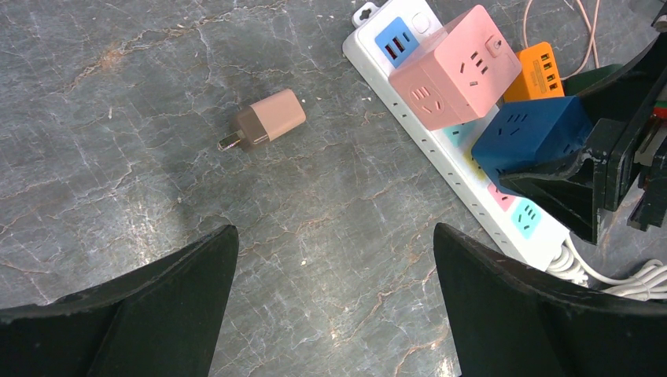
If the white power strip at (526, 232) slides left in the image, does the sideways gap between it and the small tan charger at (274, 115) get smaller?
yes
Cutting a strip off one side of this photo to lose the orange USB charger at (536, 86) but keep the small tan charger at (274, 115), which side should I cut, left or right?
right
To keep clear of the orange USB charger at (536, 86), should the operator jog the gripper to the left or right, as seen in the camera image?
left
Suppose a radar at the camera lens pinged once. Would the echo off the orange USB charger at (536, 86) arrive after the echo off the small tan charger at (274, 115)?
yes
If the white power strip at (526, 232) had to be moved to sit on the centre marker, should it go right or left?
left
